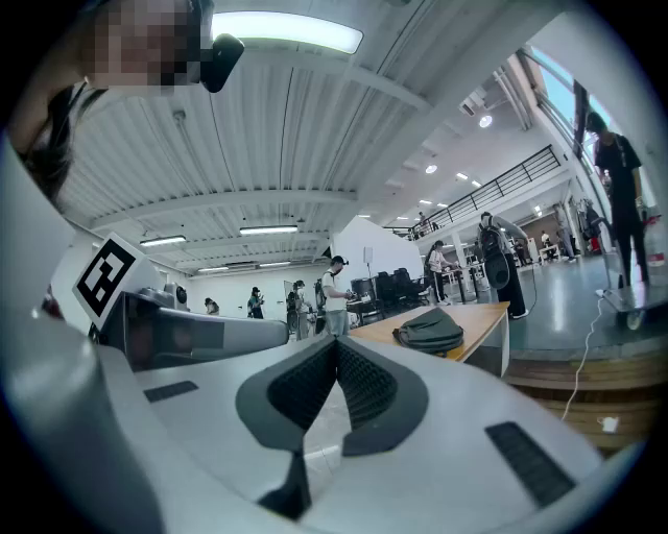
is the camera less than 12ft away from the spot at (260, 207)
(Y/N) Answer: Y
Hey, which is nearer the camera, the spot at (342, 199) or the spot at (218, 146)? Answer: spot at (218, 146)
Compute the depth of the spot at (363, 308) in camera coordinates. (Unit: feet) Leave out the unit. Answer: 8.5
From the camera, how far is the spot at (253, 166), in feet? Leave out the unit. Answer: 6.1
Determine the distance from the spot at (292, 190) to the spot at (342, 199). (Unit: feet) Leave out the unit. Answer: 3.0
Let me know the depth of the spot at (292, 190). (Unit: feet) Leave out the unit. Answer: 8.2
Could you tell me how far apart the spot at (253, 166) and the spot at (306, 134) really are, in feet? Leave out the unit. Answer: 2.9
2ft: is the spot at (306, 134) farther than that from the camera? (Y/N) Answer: Y
